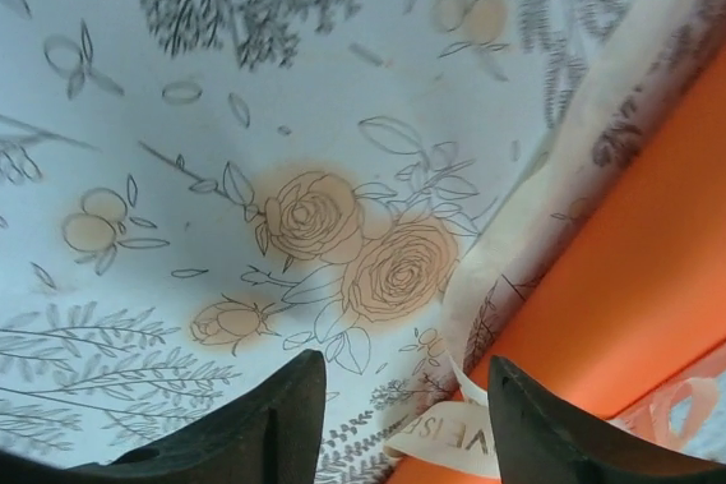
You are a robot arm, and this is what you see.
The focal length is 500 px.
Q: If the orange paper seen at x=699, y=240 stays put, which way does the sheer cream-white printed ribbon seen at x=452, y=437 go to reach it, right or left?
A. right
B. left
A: A
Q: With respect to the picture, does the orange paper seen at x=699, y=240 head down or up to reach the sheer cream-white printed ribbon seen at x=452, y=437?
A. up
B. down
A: B
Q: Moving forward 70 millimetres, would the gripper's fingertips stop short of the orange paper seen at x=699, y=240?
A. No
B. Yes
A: A
